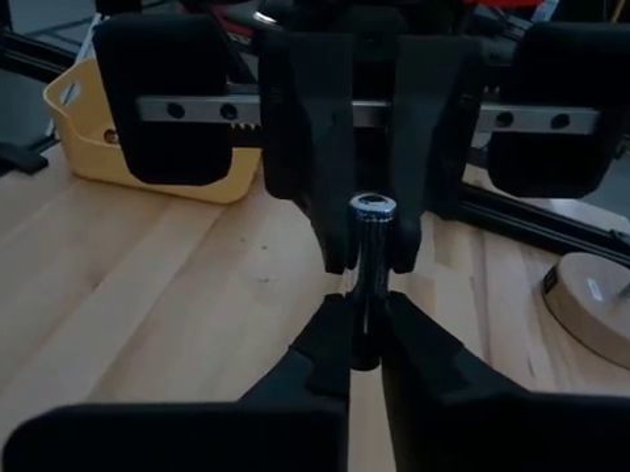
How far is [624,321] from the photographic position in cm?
41.7

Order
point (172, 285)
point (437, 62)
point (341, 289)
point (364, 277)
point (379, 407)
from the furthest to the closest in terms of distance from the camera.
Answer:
point (341, 289)
point (172, 285)
point (379, 407)
point (437, 62)
point (364, 277)

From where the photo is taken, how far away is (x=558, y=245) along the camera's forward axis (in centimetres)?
54.2

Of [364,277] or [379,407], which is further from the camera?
[379,407]

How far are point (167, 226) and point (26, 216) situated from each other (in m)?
0.117

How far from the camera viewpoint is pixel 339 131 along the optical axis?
0.120 m

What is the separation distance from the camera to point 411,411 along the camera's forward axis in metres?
0.071

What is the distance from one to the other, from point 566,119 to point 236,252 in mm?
302

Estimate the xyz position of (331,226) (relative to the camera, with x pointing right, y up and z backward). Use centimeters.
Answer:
(0.4, 0.2, -10.6)

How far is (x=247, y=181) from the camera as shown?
1.454ft

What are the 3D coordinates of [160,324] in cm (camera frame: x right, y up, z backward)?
(-11.5, -6.6, -31.9)

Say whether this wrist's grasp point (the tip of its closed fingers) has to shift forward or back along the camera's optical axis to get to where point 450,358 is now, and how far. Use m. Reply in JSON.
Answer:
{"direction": "back", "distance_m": 0.039}

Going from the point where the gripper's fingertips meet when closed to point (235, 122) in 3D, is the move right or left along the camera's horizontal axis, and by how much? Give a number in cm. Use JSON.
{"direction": "left", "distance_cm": 3.9}

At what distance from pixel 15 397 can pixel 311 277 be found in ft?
0.778

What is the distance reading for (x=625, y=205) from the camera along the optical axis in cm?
301.9

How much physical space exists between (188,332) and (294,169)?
211 mm

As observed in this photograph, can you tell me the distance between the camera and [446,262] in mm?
471

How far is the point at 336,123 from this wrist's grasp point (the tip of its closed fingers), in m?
0.053

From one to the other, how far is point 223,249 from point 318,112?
29.0cm

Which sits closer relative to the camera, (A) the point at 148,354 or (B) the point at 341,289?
(A) the point at 148,354

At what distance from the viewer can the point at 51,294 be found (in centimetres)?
31.5

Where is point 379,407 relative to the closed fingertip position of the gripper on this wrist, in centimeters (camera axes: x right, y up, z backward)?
(3.7, -10.6, -20.3)

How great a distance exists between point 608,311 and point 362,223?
0.442m

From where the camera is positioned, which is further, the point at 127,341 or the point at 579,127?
the point at 127,341

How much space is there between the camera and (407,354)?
7.2cm

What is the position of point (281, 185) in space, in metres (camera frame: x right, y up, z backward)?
(-0.012, 0.019, -0.158)

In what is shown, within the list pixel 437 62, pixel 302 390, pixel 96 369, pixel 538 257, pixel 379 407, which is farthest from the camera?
pixel 538 257
